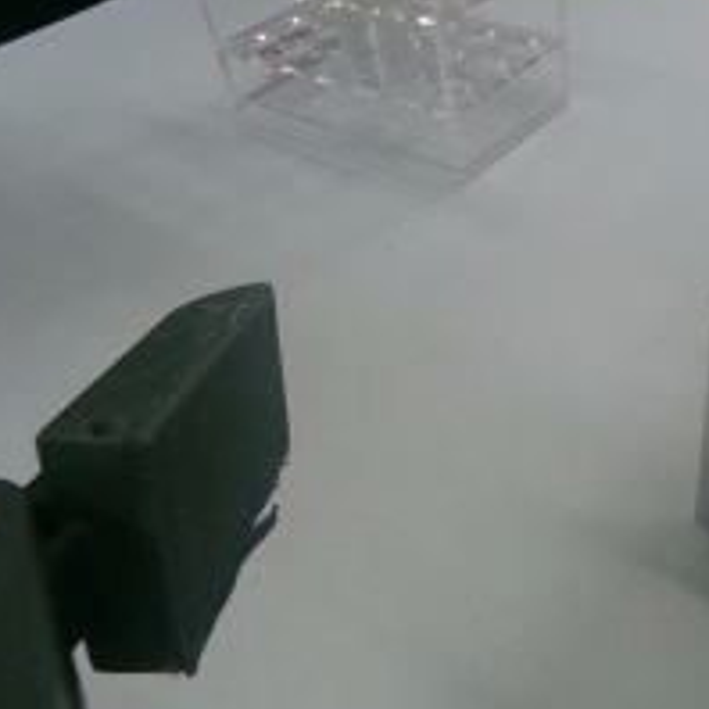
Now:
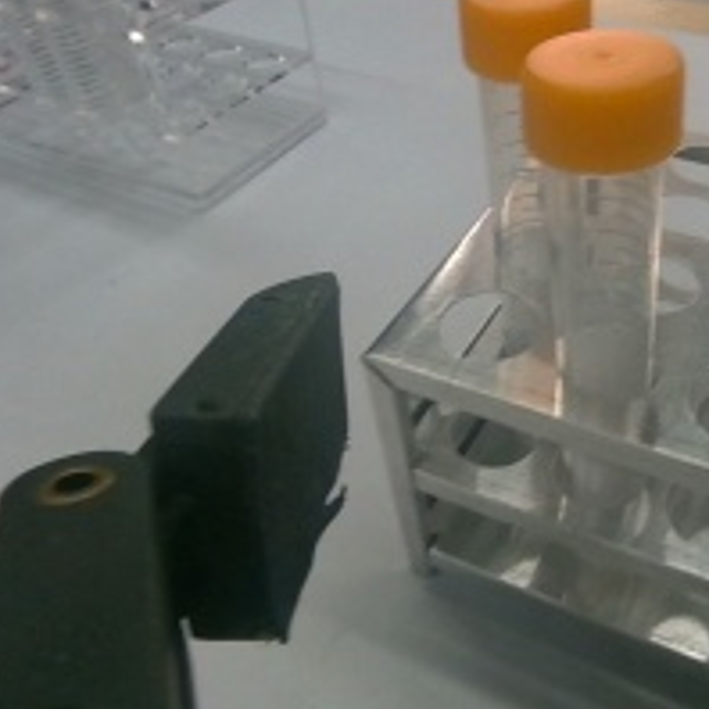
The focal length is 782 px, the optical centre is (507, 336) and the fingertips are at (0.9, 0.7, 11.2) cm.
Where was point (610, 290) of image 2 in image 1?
out of view
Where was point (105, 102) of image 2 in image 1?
[380, 81]
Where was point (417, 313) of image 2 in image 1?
out of view
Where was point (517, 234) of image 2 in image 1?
out of view
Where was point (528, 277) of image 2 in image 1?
out of view
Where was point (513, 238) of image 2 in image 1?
out of view
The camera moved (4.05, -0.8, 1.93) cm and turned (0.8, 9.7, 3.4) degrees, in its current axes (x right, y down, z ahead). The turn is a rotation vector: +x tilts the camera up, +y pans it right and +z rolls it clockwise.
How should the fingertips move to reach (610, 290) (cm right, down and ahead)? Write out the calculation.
Match in image 1: out of view, so can't triangulate
Depth by eye ≈ 11.8 cm
Right of the camera = (x - centre x) × depth / focal length = (610 - 507) × 11.8 / 782 = 1.6 cm
Down from the camera = (y - centre y) × depth / focal length = (290 - 336) × 11.8 / 782 = -0.7 cm
From the fingertips = (right, down, depth) - fingertips = (1.6, -0.7, 11.8) - (0.9, 0.7, 11.2) = (0.7, -1.4, 0.6) cm
Would closing now pinch that exact spot? maybe
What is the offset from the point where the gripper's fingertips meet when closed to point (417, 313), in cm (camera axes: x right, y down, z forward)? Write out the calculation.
Match in image 1: out of view, so can't triangulate
Depth by eye ≈ 14.8 cm
Right of the camera = (x - centre x) × depth / focal length = (417 - 507) × 14.8 / 782 = -1.7 cm
Down from the camera = (y - centre y) × depth / focal length = (313 - 336) × 14.8 / 782 = -0.4 cm
From the fingertips = (right, down, depth) - fingertips = (-1.7, -0.4, 14.8) - (0.9, 0.7, 11.2) = (-2.6, -1.1, 3.6) cm
Would closing now pinch that exact spot? no
